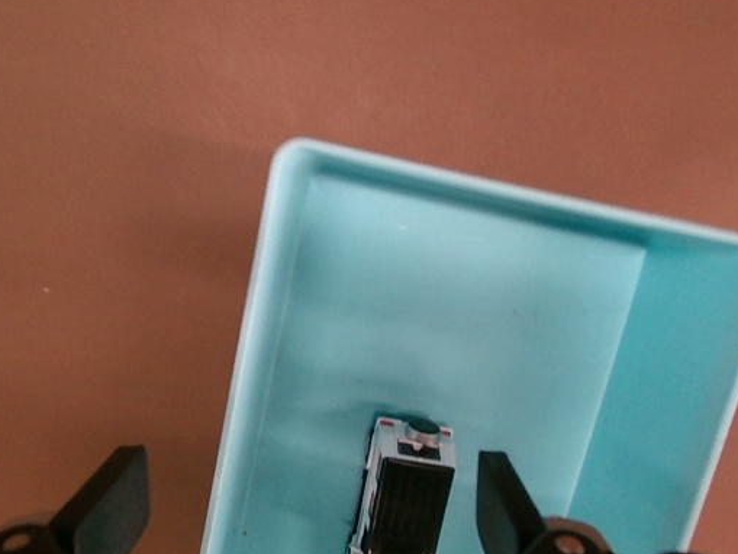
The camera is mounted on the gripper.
[request] farther from camera: the point at (36, 434) than the point at (51, 543)?
[reply] Yes
[request] What's the straight distance from the point at (315, 370) over to the point at (672, 313), in mm?
[reply] 219 millimetres
[request] Depth of the point at (672, 313) from the viewer, in mm?
[reply] 330 millimetres
